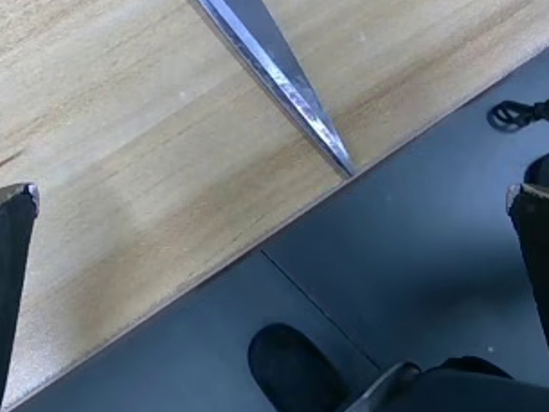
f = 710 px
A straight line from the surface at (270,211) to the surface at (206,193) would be 1.6 cm long.
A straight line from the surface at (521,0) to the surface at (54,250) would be 13.3 cm long.
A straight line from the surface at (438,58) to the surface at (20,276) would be 12.2 cm long.
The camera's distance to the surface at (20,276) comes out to 9.9 cm.
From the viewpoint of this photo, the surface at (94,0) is 17.8 cm away.
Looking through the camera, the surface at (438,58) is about 18.1 cm away.
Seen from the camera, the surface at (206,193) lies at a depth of 17.1 cm.
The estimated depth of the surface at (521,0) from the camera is 18.5 cm.
